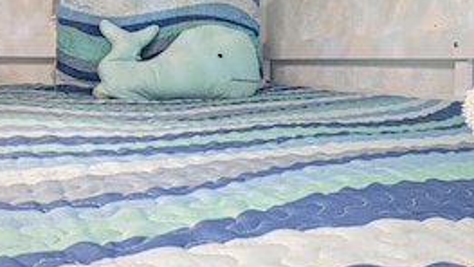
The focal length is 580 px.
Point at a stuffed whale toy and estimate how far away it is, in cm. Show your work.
Position in the image: (179, 65)
Edge pixels: (98, 67), (258, 64)
Apparent size = √((258 − 98)² + (67 − 64)²) = 160 px
True size ≈ 45.4 cm
Distance from the camera = focal length × true size / apparent size = 580 × 45.4 / 160 = 164.6 cm
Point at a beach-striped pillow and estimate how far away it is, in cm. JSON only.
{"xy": [141, 8], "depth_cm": 180.5}
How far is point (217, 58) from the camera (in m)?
1.652
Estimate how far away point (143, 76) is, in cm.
158.3
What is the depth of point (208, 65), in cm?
162.9
